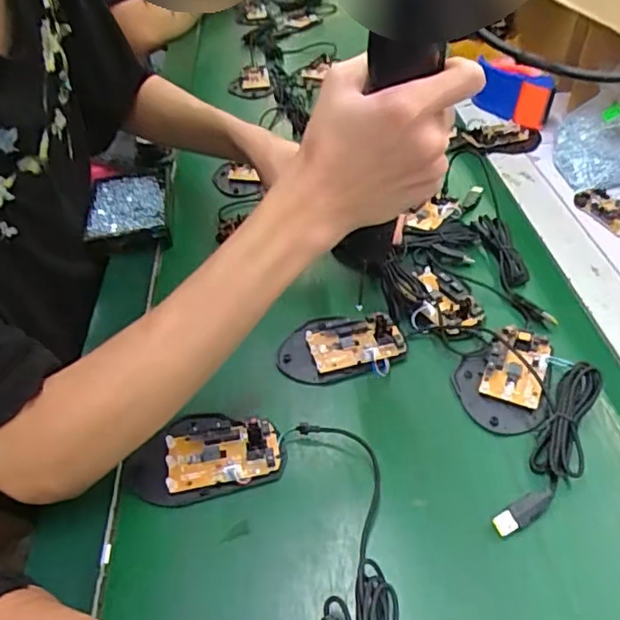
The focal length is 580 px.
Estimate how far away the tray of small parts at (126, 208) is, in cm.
70.0
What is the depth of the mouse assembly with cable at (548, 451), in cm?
43.4
